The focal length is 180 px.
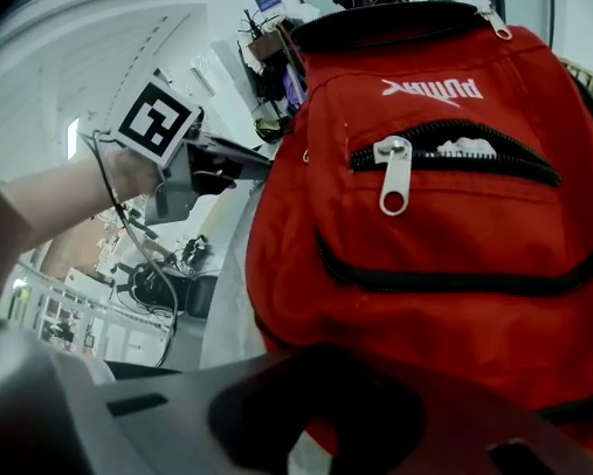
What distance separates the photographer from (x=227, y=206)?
2.094 metres

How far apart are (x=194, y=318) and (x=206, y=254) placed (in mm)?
618

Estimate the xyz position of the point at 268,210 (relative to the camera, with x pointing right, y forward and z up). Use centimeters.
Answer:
(-2.7, 17.0, 2.6)

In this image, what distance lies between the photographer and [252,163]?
234 millimetres

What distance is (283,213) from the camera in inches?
6.51

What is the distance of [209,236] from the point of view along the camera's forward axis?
1.816m

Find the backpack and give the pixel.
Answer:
(468, 252)

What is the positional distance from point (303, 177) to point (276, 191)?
1.24 inches

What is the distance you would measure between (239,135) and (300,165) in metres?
2.957

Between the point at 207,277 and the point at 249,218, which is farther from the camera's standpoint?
the point at 207,277

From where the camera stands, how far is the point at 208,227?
201.0 cm

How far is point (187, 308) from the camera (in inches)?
43.32

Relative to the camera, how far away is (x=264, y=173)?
253 mm

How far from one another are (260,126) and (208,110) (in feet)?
2.867

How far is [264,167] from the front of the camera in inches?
9.78

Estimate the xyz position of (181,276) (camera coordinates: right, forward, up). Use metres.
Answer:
(-0.852, 1.195, -0.266)
